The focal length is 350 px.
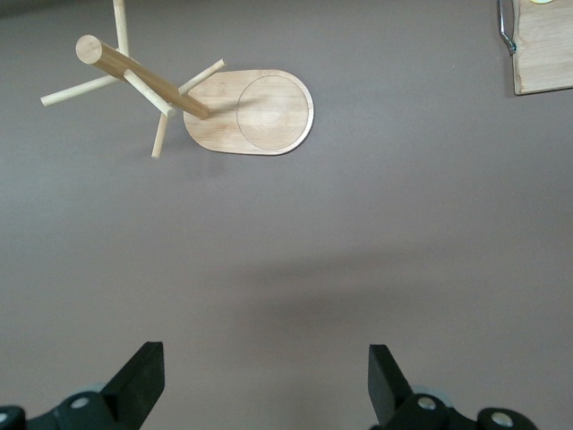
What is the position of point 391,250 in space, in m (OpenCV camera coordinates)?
(0.172, 0.053, 0.582)

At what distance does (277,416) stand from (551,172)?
0.626m

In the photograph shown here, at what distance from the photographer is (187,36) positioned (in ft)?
1.895

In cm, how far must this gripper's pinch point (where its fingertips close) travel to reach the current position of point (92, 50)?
30.2

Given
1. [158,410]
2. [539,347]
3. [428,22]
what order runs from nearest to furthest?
1. [428,22]
2. [539,347]
3. [158,410]

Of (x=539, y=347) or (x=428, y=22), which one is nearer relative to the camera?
(x=428, y=22)

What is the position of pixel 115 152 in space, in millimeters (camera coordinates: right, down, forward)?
(-310, -117, 614)

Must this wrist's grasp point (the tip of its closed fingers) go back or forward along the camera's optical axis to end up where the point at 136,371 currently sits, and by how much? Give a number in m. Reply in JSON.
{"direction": "back", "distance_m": 0.040}

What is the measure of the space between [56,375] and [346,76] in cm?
77.8

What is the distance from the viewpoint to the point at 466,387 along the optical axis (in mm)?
595

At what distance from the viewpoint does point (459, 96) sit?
54.3cm

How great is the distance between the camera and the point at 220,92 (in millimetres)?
579

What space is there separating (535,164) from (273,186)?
42.0cm

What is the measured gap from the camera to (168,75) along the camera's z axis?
58.8 cm

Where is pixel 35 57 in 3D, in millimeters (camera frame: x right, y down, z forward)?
(-450, -285, 610)

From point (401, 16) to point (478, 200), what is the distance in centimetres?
31.6

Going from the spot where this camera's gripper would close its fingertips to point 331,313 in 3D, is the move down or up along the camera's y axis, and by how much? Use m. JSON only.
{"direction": "down", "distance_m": 0.102}

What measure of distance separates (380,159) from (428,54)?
0.177m

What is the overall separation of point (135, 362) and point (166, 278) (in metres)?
0.530

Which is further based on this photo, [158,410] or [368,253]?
[158,410]

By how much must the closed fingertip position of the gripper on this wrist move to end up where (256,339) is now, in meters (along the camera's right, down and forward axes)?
(-0.049, 0.156, 0.461)

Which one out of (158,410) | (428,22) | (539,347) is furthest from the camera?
(158,410)

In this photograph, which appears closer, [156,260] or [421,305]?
[421,305]

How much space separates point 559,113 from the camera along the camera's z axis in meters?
0.531

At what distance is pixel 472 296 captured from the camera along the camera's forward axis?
0.577 metres

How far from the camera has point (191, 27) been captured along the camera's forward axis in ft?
1.888

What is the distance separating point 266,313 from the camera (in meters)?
0.618
